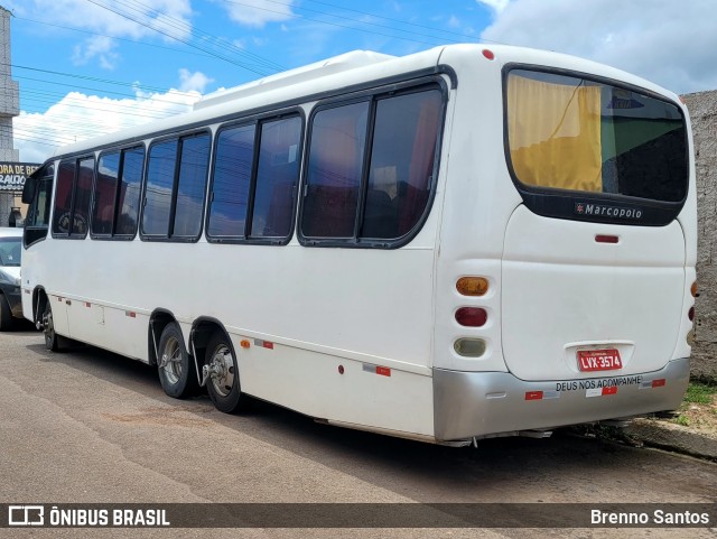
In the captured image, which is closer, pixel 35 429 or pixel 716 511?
pixel 716 511

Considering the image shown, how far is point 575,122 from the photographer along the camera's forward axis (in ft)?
19.0

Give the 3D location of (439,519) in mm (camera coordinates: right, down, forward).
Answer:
(501, 1542, 5023)

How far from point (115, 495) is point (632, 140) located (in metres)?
4.50

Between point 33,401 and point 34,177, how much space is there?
520 cm

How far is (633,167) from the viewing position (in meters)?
6.10

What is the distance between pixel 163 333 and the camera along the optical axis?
8875 millimetres

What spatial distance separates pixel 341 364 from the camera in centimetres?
609

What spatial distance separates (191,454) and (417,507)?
2092mm

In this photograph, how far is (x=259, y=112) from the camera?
289 inches

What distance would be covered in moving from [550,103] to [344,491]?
3.03m

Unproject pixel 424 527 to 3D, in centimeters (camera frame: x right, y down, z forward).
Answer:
(39, 154, 487)

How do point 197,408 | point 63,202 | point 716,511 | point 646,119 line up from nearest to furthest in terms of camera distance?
point 716,511
point 646,119
point 197,408
point 63,202

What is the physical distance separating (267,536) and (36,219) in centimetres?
924

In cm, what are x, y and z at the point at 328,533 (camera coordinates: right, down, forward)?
(-17, 155, 476)

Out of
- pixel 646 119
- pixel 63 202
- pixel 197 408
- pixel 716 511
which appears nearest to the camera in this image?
pixel 716 511

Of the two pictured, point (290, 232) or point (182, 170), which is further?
point (182, 170)

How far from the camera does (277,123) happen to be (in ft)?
23.4

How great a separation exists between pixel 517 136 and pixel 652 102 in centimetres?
160

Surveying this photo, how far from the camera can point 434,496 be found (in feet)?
18.0

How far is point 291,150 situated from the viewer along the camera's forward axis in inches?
271

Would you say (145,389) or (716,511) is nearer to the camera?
(716,511)

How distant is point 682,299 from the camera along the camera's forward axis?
633 centimetres
